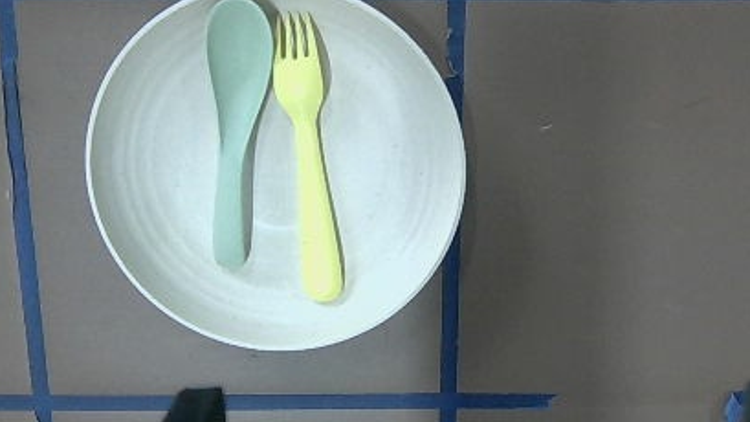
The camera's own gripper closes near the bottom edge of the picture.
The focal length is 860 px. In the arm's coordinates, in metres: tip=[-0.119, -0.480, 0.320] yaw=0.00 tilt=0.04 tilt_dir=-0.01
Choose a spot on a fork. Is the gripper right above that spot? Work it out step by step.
Fork: pixel (297, 77)
Going straight down, the gripper lands at: (431, 154)
Gap right in the image ≈ -0.069 m
Gap up in the image ≈ 0.042 m
Image right, in the arm's axes = (cos(yaw), sin(yaw)) = (cos(0.00), sin(0.00)) = (1.000, 0.000)
Image up, in the arm's axes = (-sin(yaw), cos(yaw)) = (0.000, 1.000)
Move = gap right · image right + gap up · image up = -0.069 · (1.000, 0.000) + 0.042 · (0.000, 1.000) = (-0.069, 0.042) m
Goal = tip + move = (-0.119, -0.480) + (-0.069, 0.042) = (-0.188, -0.438) m
Distance to move = √((-0.069)² + 0.042²) = 0.081 m
Lined up (within 0.02 m)? 0.081 ≥ 0.02, so no
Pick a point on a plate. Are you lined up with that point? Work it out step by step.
Plate: pixel (395, 155)
Going straight down, the gripper lands at: (431, 154)
Gap right in the image ≈ -0.020 m
Gap up in the image ≈ -0.001 m
Image right, in the arm's axes = (cos(yaw), sin(yaw)) = (cos(0.00), sin(0.00)) = (1.000, 0.000)
Image up, in the arm's axes = (-sin(yaw), cos(yaw)) = (0.000, 1.000)
Move = gap right · image right + gap up · image up = -0.020 · (1.000, 0.000) + (-0.001) · (0.000, 1.000) = (-0.020, -0.001) m
Goal = tip + move = (-0.119, -0.480) + (-0.020, -0.001) = (-0.139, -0.481) m
Distance to move = √((-0.020)² + (-0.001)²) = 0.02002 m
Lined up (within 0.02 m)? 0.02002 ≥ 0.02, so no
